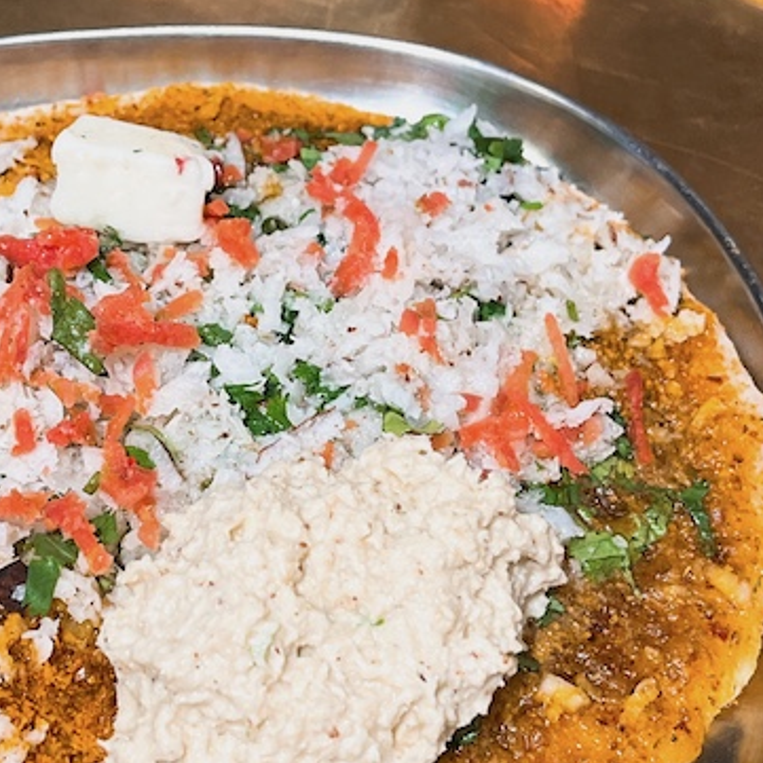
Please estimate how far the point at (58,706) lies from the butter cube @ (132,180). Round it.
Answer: 11 cm
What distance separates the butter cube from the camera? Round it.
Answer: 40 cm
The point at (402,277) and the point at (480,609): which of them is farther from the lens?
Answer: The point at (402,277)
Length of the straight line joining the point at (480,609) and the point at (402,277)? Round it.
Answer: 8 cm
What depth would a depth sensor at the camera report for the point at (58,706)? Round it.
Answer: 35 cm
